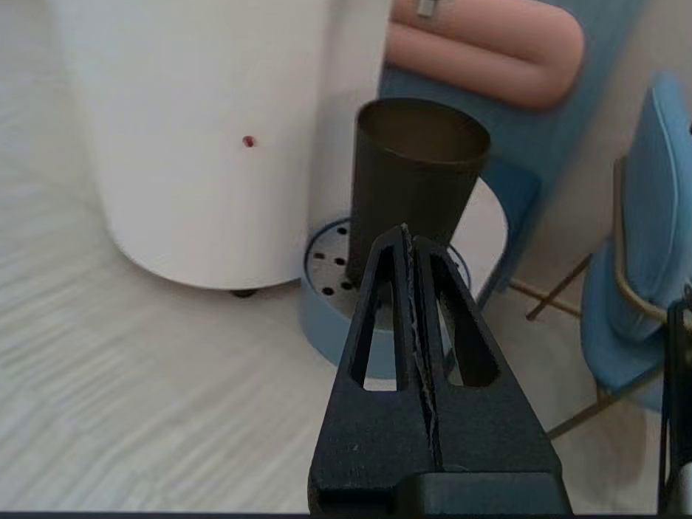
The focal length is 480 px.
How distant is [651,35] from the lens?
3.189ft

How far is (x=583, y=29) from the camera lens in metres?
1.001

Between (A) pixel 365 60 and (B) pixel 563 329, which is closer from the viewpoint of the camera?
(A) pixel 365 60

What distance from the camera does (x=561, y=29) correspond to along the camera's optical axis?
100.0 cm

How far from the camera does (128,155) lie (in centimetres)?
29.9

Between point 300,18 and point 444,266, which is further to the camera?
point 300,18

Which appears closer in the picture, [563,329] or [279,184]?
[279,184]

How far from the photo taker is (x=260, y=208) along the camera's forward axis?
1.023 feet

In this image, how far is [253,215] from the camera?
0.314m

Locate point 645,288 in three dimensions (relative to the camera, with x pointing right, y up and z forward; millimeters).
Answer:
(438, -42, 688)

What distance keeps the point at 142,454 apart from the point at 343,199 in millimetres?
224

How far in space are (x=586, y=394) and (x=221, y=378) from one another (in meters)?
1.224

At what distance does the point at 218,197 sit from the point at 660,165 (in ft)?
2.123

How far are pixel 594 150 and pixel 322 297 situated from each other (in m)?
1.083

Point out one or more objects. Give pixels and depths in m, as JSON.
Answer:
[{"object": "cup", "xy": [416, 179], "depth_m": 0.244}, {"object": "blue chair", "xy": [663, 229], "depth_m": 0.641}]

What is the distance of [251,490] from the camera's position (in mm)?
269

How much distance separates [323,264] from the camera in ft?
1.104

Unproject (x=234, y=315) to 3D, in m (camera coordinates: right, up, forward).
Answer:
(-0.083, -0.042, 0.361)
